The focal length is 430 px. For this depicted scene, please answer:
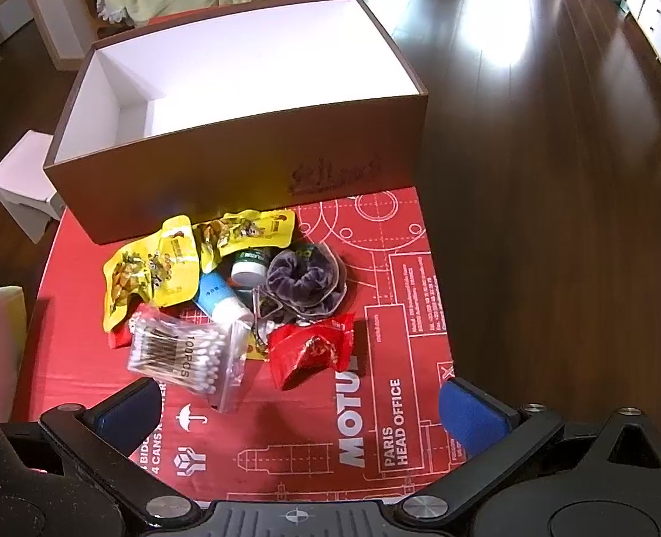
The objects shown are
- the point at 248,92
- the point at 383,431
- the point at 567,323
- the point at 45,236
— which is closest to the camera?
the point at 383,431

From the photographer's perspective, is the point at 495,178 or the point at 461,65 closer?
the point at 495,178

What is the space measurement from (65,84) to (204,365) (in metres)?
2.092

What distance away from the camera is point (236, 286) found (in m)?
0.378

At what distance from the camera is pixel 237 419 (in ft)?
1.059

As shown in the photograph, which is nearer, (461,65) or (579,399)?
(579,399)

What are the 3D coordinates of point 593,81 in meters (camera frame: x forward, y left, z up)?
(1.780, -1.351, 0.939)

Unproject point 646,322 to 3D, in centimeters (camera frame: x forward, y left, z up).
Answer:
(109.2, -98.3, -16.0)

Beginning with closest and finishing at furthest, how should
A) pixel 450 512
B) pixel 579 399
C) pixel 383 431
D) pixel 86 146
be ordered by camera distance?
1. pixel 450 512
2. pixel 383 431
3. pixel 86 146
4. pixel 579 399

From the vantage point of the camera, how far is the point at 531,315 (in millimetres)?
1108

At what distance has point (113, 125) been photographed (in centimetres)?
50.7

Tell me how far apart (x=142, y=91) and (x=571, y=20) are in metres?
2.819

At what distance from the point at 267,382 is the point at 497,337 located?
2.907ft

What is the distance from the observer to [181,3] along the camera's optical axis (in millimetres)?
1451

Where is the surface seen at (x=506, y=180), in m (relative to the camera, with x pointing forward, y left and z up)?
(1.372, -0.593, 0.294)

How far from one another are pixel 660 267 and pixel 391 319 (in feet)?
4.503

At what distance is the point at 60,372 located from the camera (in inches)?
13.54

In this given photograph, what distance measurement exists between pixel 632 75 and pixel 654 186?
0.978 m

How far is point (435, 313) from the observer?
1.215ft

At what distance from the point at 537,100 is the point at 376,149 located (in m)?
1.632

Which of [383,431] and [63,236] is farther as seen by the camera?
[63,236]

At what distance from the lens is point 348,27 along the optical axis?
0.517 meters

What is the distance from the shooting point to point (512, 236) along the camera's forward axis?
1.249 metres
